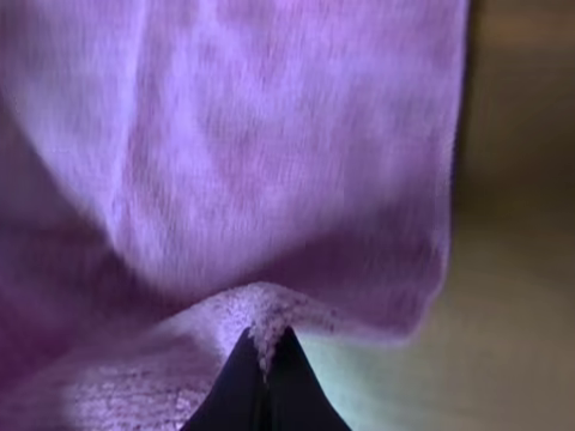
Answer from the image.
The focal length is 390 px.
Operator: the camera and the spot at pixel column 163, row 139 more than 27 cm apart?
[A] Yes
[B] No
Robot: B
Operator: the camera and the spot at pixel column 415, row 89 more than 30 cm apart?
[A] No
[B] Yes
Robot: A
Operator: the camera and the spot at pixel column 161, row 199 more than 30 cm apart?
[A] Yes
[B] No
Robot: B
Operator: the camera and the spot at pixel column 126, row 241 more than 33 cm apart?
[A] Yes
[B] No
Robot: B
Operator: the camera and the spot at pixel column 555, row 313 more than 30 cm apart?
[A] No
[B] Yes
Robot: A
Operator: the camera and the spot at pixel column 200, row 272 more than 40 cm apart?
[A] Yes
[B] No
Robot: B
